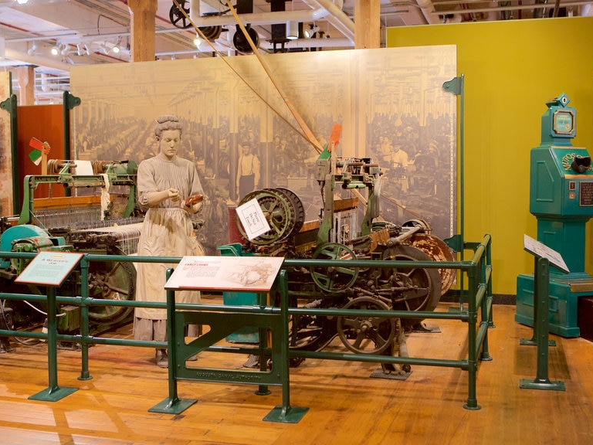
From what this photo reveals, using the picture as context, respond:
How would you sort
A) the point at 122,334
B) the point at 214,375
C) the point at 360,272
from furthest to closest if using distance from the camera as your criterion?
the point at 122,334, the point at 360,272, the point at 214,375

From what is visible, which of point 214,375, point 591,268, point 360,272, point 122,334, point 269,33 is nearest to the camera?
point 214,375

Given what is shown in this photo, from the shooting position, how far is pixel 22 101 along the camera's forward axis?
49.8ft

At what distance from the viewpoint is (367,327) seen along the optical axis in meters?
4.94

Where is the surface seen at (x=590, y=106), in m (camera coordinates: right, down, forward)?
(2.99, -1.18, 7.52)

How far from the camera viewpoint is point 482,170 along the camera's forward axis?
7738mm

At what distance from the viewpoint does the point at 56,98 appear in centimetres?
2047

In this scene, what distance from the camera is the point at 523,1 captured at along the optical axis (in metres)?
10.9

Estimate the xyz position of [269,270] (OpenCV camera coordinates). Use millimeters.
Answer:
(-148, 264, 4109)

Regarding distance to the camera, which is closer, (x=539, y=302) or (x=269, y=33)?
(x=539, y=302)

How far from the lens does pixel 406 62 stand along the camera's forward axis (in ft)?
24.6

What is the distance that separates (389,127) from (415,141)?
31 centimetres

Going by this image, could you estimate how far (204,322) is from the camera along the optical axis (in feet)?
13.9

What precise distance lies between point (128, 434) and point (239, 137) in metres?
4.68

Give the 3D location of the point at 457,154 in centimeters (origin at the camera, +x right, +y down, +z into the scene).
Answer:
(169, -71, 778)

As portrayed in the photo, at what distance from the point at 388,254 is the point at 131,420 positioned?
84.7 inches

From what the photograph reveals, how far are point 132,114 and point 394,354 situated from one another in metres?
4.73

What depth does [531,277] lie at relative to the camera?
21.0 ft

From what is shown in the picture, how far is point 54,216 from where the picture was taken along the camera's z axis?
6874 millimetres

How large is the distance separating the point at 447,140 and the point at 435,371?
10.0 ft

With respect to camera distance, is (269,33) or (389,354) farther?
(269,33)

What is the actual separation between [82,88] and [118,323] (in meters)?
3.45

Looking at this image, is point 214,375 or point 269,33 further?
point 269,33
